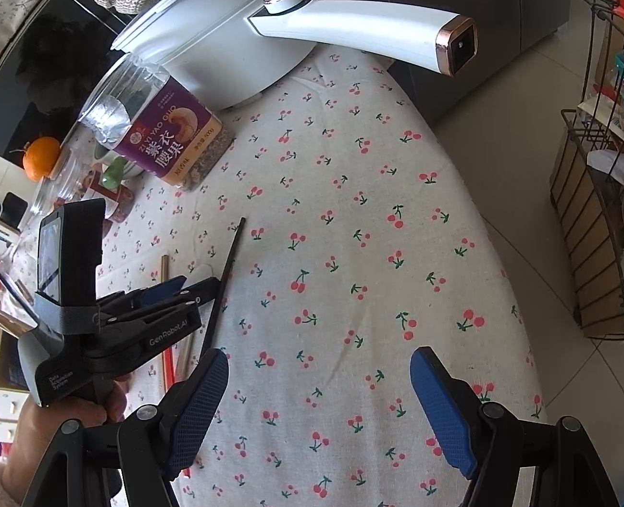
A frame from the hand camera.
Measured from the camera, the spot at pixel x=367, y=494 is six inches away.
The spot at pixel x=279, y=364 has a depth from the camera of eight inches.
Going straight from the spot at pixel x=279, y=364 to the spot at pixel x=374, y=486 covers four inches.
